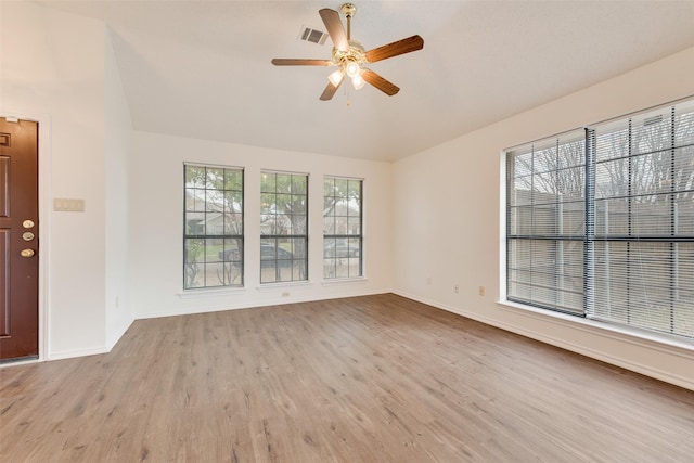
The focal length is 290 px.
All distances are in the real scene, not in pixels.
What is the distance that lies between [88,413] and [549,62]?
473 centimetres

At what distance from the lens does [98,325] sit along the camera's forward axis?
293cm

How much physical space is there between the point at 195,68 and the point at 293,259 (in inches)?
121

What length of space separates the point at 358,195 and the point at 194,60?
134 inches

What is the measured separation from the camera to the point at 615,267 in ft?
9.39

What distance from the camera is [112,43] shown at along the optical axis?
117 inches

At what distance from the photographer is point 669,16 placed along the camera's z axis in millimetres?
2207

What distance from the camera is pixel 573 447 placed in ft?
5.49

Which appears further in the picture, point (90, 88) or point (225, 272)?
point (225, 272)

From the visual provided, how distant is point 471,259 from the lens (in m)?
4.20

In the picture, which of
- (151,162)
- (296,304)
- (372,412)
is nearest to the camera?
(372,412)

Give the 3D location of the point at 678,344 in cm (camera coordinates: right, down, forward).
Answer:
(267, 91, 236)

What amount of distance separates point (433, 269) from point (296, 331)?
2489 mm

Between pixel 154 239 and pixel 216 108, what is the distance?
2.02m

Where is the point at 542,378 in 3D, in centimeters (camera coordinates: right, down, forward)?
(165, 124, 246)

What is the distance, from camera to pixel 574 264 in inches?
125

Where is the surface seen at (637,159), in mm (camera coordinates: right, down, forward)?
(2697, -665, 2721)

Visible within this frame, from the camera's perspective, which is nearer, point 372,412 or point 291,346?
point 372,412

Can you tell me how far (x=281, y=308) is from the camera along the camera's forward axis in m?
4.66

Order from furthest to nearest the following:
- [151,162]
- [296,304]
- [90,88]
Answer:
[296,304]
[151,162]
[90,88]

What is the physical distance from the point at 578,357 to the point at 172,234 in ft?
16.9

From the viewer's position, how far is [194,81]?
11.5 feet

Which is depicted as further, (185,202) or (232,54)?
(185,202)
